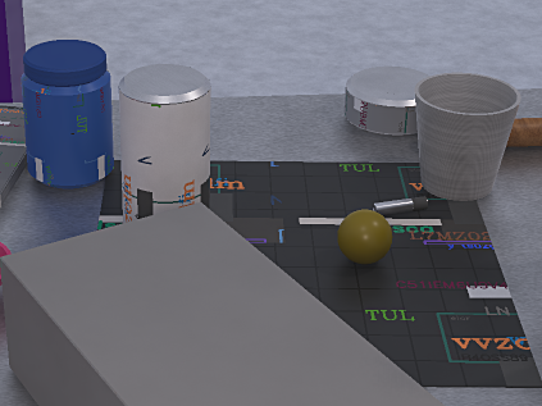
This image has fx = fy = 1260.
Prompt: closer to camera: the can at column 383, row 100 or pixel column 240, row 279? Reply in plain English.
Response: Pixel column 240, row 279 is closest.

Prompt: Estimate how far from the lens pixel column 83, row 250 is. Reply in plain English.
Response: That's 76.6 cm.

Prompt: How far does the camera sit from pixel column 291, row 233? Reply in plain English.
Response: It's 95.8 cm away.

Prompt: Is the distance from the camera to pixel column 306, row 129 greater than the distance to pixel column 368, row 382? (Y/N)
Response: Y

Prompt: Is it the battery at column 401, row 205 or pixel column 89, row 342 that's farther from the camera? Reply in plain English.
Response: The battery at column 401, row 205.

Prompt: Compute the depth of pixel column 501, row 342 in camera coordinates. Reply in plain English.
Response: Approximately 84.0 cm.

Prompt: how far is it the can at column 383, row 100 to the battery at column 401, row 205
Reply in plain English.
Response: Best guess: 14.6 cm.

